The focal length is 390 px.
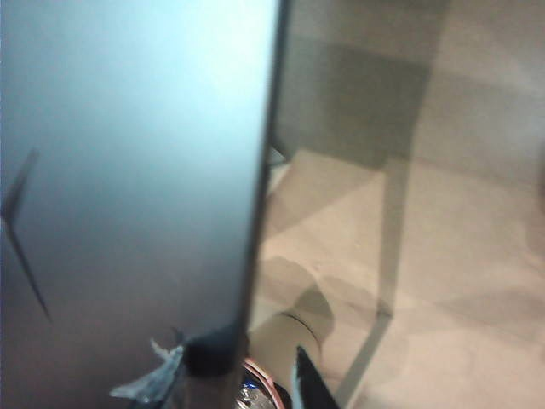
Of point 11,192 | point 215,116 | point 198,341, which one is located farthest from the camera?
point 11,192

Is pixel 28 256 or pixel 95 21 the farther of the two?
pixel 28 256

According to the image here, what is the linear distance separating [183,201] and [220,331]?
0.032m

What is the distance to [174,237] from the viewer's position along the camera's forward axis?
0.090m

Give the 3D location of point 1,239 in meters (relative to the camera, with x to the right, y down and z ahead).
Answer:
(-0.093, 0.011, 0.129)

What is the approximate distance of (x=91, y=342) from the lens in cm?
12.1

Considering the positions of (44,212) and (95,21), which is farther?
(44,212)

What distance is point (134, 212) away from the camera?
9.5 cm

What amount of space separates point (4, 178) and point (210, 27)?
8.8cm

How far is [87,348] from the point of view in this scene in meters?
0.123

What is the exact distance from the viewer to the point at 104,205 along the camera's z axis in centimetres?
9.9

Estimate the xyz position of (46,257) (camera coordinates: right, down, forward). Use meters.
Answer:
(-0.072, 0.016, 0.120)

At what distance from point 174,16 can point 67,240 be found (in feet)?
0.237

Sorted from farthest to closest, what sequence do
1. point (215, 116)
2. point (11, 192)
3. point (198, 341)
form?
point (11, 192)
point (198, 341)
point (215, 116)

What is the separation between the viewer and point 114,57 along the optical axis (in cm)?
8.4

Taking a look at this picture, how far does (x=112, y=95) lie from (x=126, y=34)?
14mm

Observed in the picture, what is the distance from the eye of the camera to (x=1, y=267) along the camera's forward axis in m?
0.135

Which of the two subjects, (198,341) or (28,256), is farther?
(28,256)

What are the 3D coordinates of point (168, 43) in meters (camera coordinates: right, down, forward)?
(-0.022, -0.032, 0.076)

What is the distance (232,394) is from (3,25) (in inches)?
4.37

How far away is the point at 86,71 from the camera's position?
0.089 metres

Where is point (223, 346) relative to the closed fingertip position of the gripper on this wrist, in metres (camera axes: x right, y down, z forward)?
(-0.004, -0.004, -0.003)

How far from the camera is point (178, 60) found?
0.250 feet

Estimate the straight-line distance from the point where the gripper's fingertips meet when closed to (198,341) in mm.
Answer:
12

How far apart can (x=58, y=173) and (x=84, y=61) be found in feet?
0.107

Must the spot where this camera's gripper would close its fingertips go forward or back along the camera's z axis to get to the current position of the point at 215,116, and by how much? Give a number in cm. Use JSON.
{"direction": "back", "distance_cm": 1.9}
